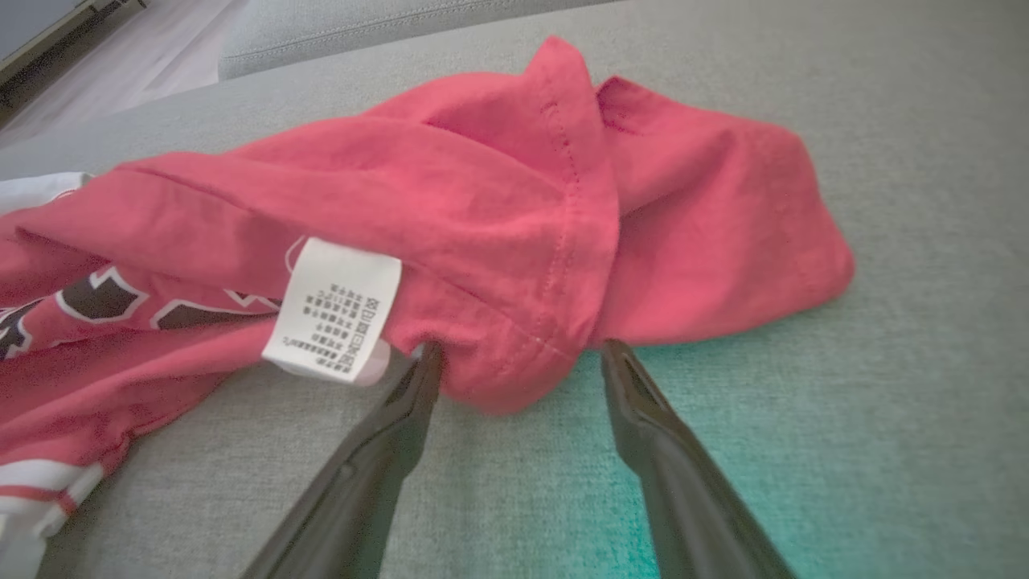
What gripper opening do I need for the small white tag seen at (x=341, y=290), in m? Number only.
0.025
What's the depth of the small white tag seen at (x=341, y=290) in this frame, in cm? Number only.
10.1
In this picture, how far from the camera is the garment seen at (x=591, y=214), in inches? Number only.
4.5
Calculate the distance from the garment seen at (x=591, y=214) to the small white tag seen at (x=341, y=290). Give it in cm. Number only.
7.1
